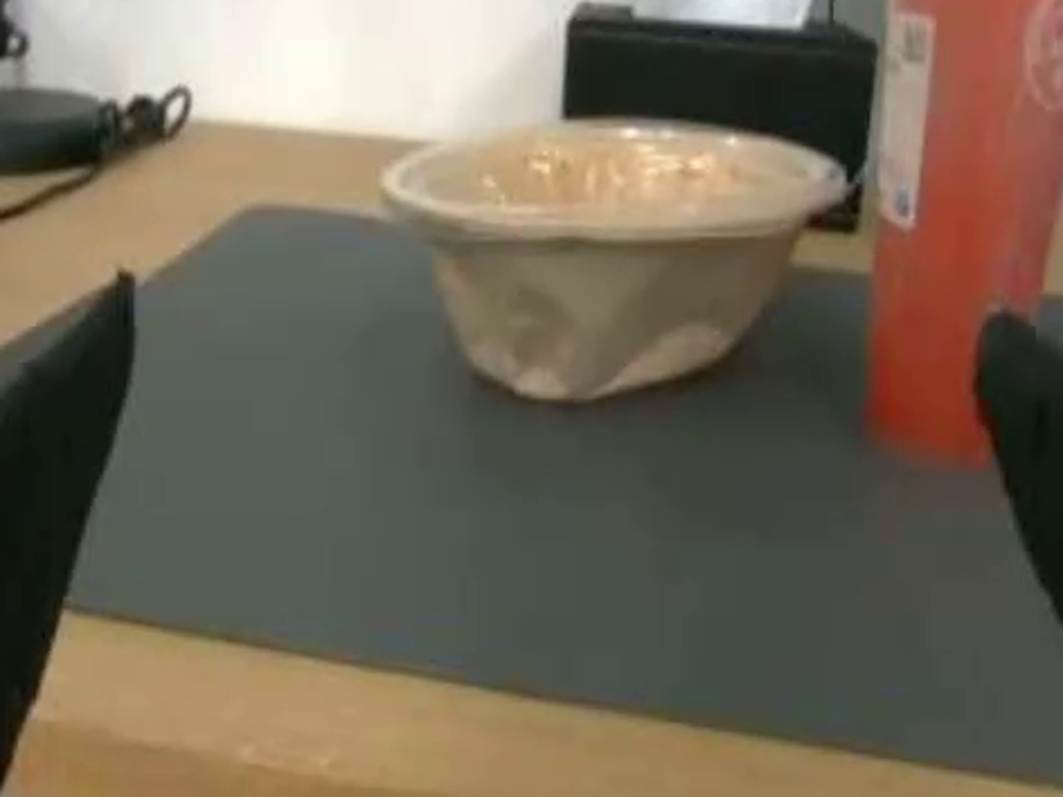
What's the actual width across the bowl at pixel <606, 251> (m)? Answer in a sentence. For the bowl at pixel <606, 251>, the width is 0.147 metres.
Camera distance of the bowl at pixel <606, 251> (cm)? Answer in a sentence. From the lens, the bowl at pixel <606, 251> is about 40.5 centimetres away.
